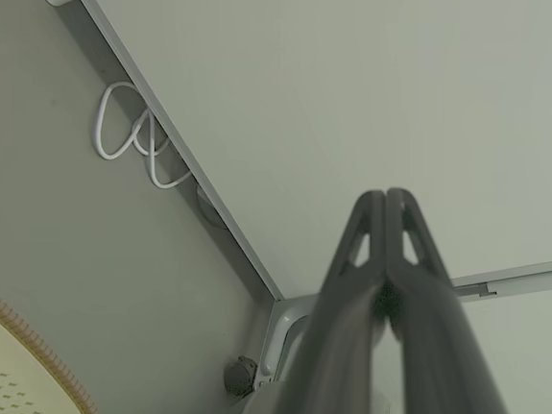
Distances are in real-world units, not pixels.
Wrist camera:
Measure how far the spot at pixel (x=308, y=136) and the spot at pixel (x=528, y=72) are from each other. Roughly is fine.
About 352 millimetres
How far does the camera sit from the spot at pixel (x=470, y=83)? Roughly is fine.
About 629 millimetres
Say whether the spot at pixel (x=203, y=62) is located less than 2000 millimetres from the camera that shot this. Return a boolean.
True
